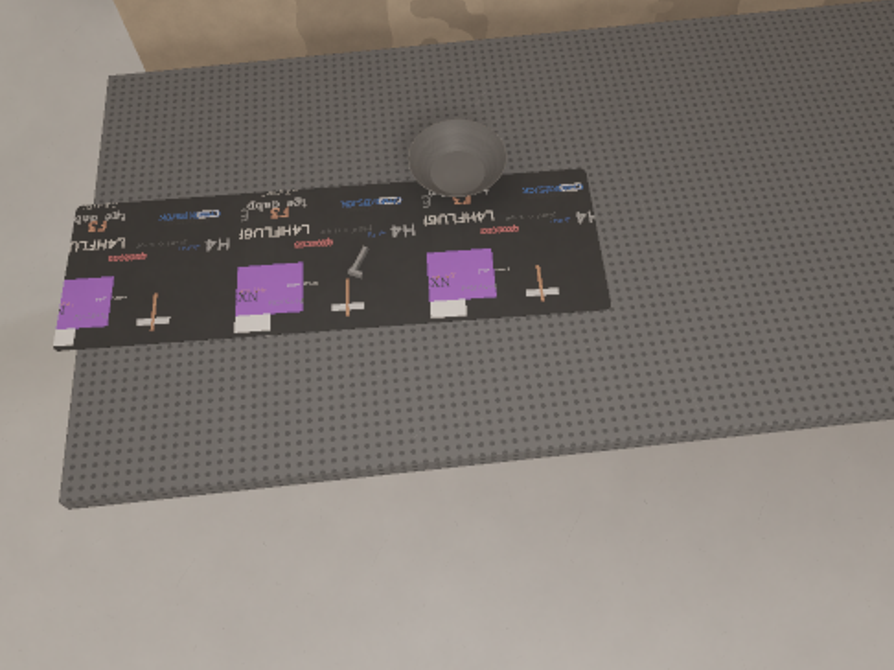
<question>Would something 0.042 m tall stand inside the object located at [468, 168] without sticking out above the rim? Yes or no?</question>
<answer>No.</answer>
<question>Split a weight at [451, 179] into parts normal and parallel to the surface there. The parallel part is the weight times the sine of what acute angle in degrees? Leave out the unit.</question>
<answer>0</answer>
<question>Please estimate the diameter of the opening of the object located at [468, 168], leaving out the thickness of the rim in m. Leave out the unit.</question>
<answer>0.118</answer>
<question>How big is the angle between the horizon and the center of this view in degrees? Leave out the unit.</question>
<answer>63</answer>
